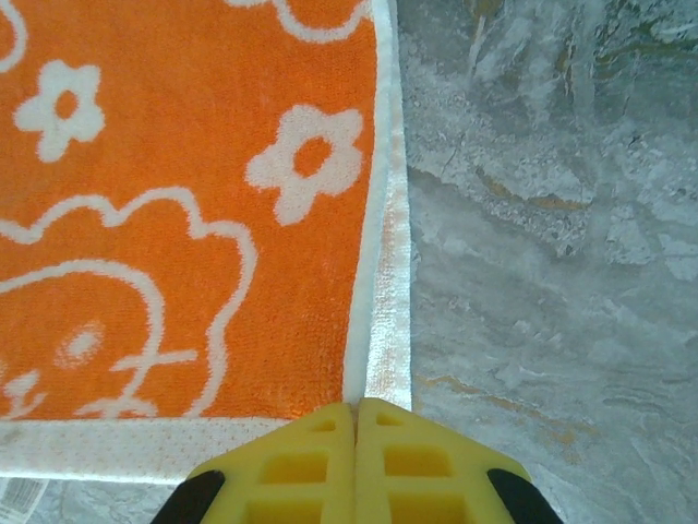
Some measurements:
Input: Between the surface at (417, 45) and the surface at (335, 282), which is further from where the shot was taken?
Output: Out of the surface at (335, 282) and the surface at (417, 45), the one further from the camera is the surface at (417, 45).
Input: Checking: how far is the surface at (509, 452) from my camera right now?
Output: Relative to the camera, the surface at (509, 452) sits at a depth of 14.8 cm.
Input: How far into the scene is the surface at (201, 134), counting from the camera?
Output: Measured from the camera, the surface at (201, 134) is 16.3 cm away.
